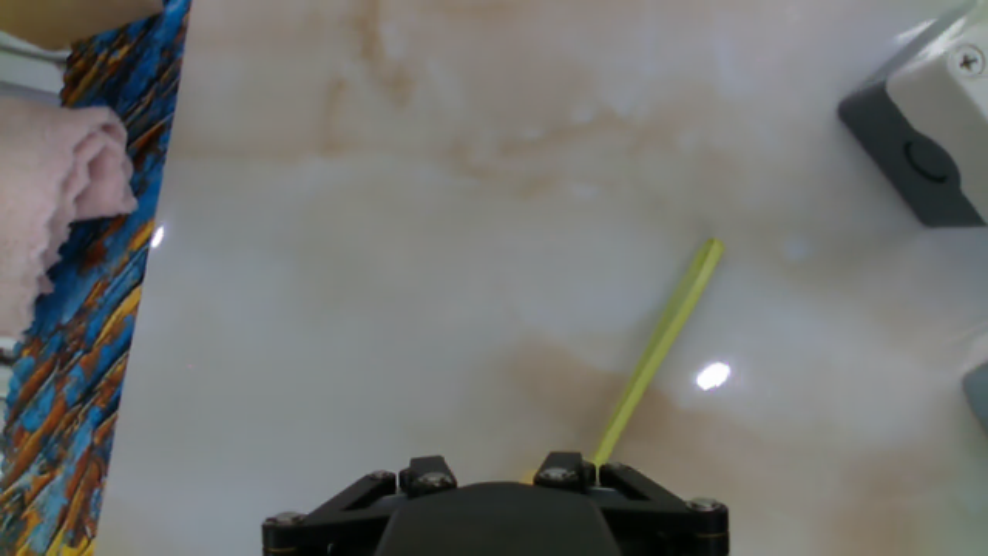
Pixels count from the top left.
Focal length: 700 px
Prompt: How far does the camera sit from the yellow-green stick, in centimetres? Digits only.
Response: 31.5

